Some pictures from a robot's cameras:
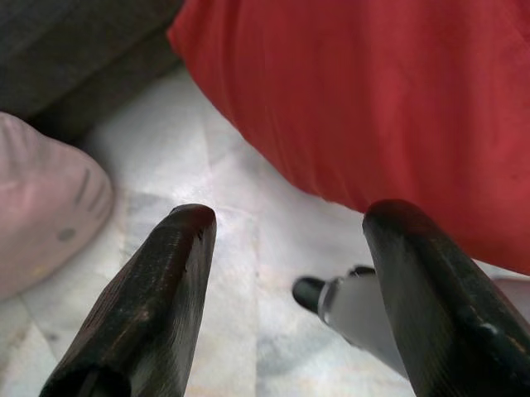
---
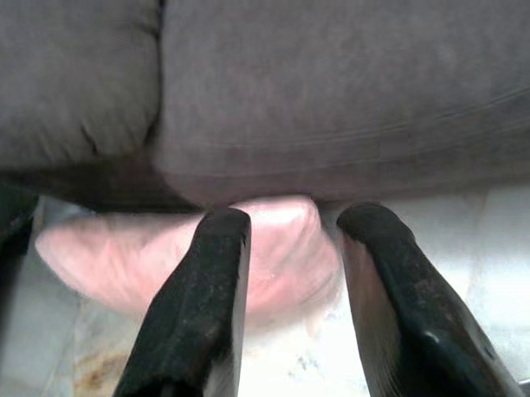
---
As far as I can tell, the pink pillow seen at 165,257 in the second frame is 468 mm from the camera.
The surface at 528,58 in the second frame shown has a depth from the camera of 300 mm.
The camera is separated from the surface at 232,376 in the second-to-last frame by 679 mm.
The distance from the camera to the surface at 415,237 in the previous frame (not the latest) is 75 mm.
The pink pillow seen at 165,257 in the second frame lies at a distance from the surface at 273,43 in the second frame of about 297 mm.
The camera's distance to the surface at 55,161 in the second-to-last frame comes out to 592 mm.
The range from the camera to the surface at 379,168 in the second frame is 393 mm.
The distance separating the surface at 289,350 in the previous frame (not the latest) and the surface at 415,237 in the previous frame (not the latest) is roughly 670 mm.
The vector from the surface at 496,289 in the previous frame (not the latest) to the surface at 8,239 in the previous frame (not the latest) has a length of 705 mm.
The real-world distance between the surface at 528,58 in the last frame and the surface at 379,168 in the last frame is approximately 163 mm.
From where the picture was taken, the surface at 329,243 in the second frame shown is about 517 mm away.
